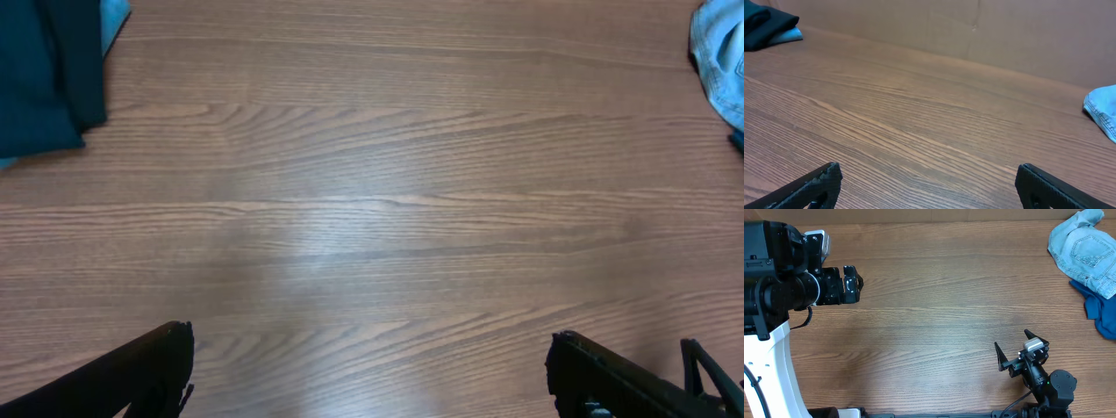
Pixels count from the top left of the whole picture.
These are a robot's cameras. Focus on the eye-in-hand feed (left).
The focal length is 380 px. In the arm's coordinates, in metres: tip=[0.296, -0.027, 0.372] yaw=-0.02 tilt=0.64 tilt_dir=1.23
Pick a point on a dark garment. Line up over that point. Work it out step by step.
Dark garment: pixel (46, 69)
Spot straight below the gripper: (302, 280)
Offset right in the picture ≈ -0.255 m
Offset up in the picture ≈ 0.205 m
Picture right, in the arm's axes = (cos(yaw), sin(yaw)) = (cos(-0.02), sin(-0.02)) = (1.000, -0.020)
Picture up, in the arm's axes = (-sin(yaw), cos(yaw)) = (0.020, 1.000)
Move = offset right * picture right + offset up * picture up = -0.255 * (1.000, -0.020) + 0.205 * (0.020, 1.000) = (-0.251, 0.210) m
Goal = tip + move = (0.296, -0.027) + (-0.251, 0.210) = (0.045, 0.183) m
Distance to move = sqrt((-0.251)^2 + 0.210^2) = 0.327 m
Lined up to begin with (within 0.02 m)? 0.327 >= 0.02, so no
